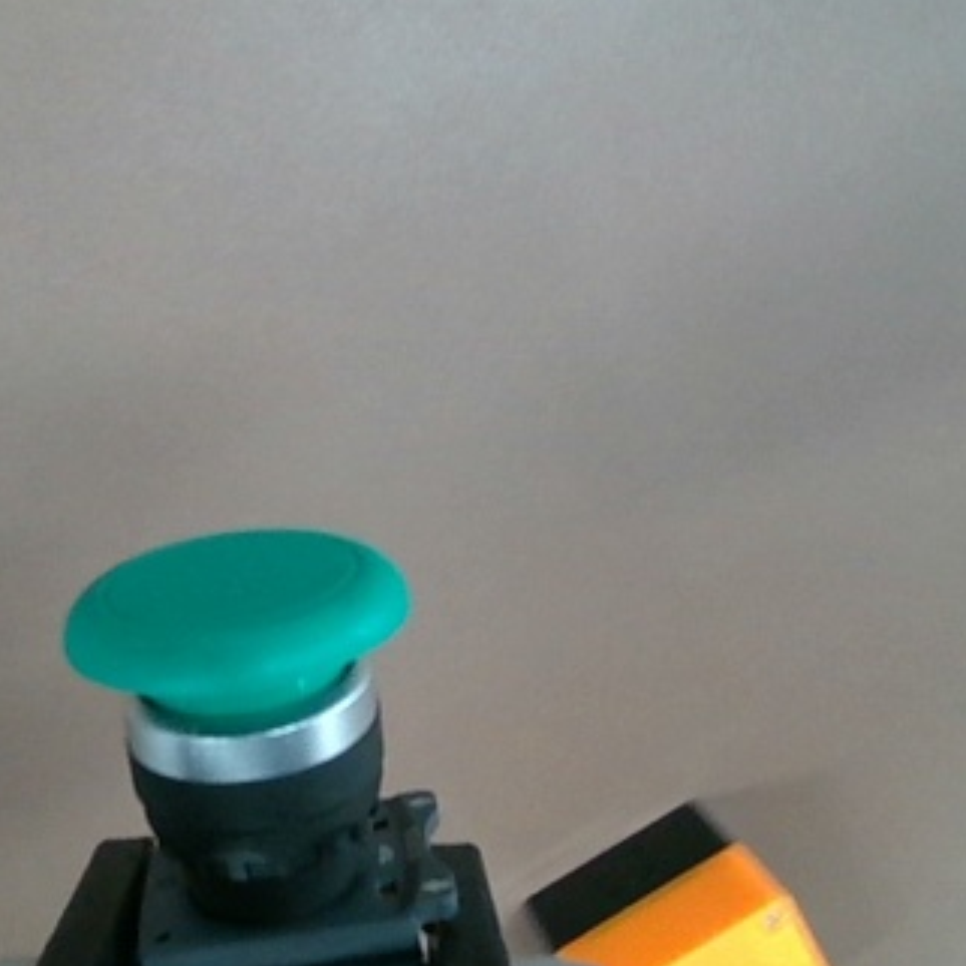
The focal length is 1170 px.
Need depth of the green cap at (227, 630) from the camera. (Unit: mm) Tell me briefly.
The range from the camera to the green cap at (227, 630) is 126 mm.

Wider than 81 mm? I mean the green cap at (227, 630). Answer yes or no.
No.

